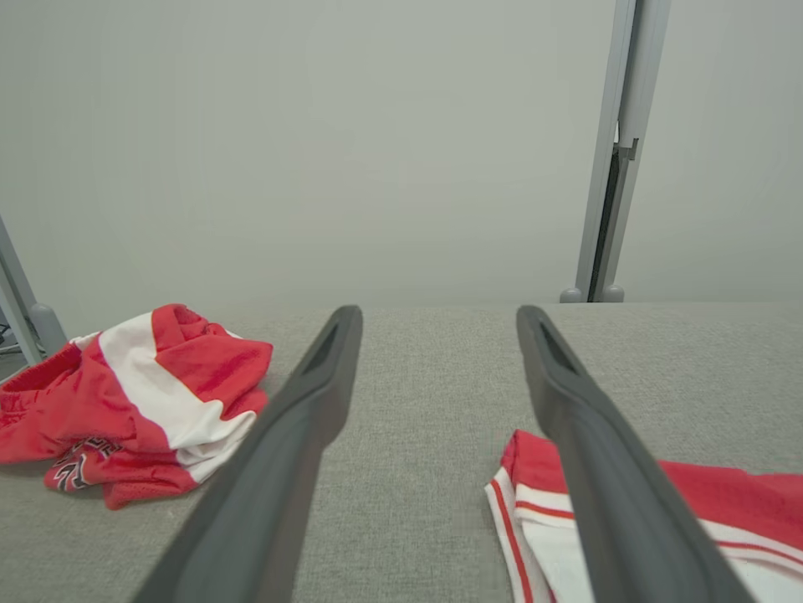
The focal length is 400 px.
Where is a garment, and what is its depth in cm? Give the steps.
Location: (138, 404)
Edges: (92, 484), (171, 304)
Apparent size = √((171 - 92)² + (484 - 304)²) = 197 px
True size ≈ 12.0 cm
Distance from the camera = focal length · true size / apparent size = 400 · 12.0 / 197 = 24.4 cm
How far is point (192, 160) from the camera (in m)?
0.658
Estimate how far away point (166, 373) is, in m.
0.254
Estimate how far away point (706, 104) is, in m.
0.633
